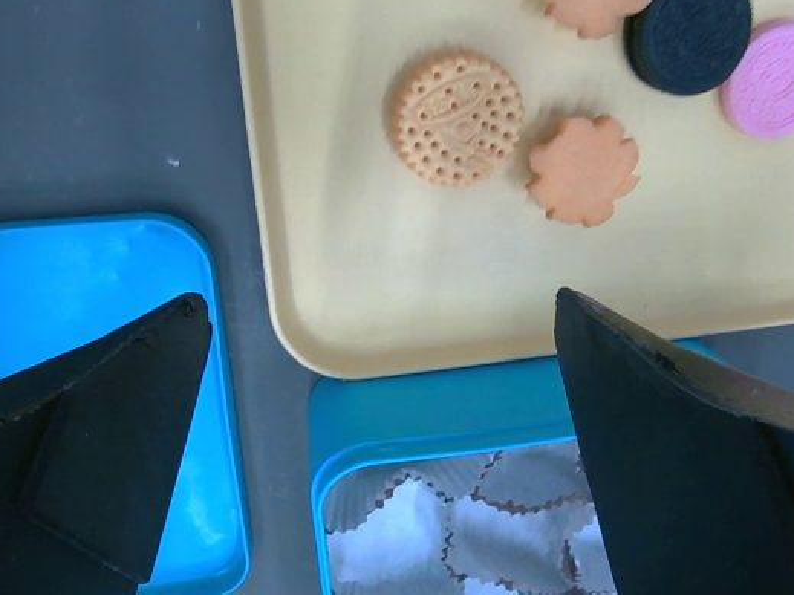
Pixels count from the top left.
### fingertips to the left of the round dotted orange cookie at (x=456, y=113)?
Yep

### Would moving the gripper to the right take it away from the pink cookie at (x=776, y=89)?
Nope

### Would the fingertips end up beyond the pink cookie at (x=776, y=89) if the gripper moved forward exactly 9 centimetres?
Nope

